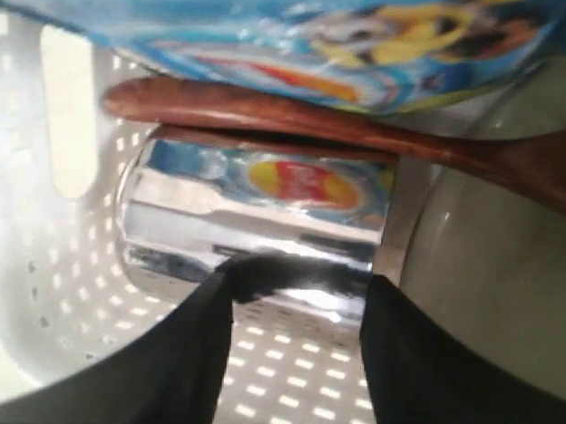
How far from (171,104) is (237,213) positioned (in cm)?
3.4

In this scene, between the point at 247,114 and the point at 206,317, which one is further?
the point at 247,114

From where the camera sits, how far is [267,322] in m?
0.13

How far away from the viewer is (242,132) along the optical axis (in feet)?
0.41

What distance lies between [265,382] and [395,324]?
0.205 ft

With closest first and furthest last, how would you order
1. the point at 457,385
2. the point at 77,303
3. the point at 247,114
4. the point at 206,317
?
the point at 457,385 → the point at 206,317 → the point at 247,114 → the point at 77,303

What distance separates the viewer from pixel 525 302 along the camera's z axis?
0.16 meters

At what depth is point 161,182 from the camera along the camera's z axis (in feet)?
0.42

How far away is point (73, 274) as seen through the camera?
0.14 meters

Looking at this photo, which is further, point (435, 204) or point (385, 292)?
point (435, 204)

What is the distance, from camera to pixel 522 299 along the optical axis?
0.16 meters

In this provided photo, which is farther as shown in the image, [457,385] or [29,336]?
[29,336]

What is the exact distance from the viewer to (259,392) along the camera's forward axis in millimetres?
136

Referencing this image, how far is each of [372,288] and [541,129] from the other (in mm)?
79

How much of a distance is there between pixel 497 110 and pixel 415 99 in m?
0.06

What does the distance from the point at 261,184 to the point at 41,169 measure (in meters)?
0.06

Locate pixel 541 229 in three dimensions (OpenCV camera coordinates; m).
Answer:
(0.085, 0.006, 0.148)

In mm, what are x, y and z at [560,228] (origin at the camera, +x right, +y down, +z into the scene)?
(89, 5, 146)

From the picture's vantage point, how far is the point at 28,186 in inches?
4.63

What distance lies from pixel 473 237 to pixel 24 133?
140 millimetres

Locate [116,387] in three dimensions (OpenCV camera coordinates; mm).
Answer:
(-23, 25, 65)

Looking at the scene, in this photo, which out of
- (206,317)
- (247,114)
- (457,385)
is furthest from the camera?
(247,114)

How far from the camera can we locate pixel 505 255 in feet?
0.51
